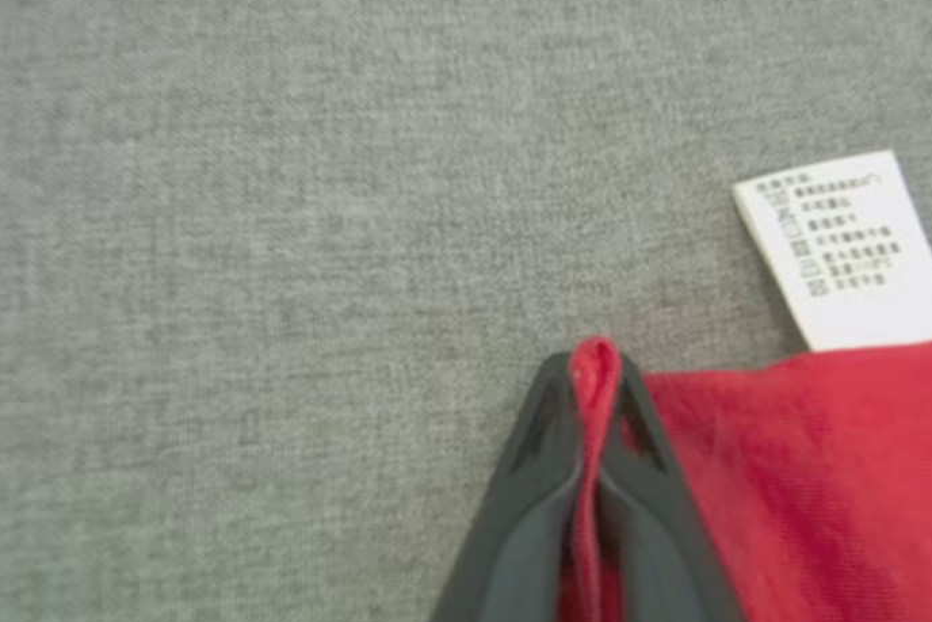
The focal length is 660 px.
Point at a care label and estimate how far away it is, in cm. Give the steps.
Position in the image: (851, 251)
Edge pixels: (809, 165), (885, 345)
Apparent span = √((885 - 809)² + (345 - 165)²) = 195 px
Real span ≈ 2.9 cm
Distance from the camera = focal length · real span / apparent span = 660 · 2.9 / 195 = 9.8 cm
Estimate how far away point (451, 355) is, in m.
0.090
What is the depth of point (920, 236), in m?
0.098
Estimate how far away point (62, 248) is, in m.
0.091
